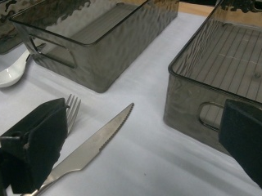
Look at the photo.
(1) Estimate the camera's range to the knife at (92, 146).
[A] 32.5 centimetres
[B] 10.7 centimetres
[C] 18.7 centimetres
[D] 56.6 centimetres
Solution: [C]
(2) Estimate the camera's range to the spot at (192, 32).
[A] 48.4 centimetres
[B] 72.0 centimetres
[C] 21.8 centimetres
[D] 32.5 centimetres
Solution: [D]
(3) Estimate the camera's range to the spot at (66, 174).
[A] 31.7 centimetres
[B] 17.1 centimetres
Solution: [B]
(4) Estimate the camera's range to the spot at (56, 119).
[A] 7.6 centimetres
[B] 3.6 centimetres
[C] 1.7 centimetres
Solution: [A]
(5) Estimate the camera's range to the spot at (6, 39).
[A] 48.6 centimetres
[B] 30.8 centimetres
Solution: [B]
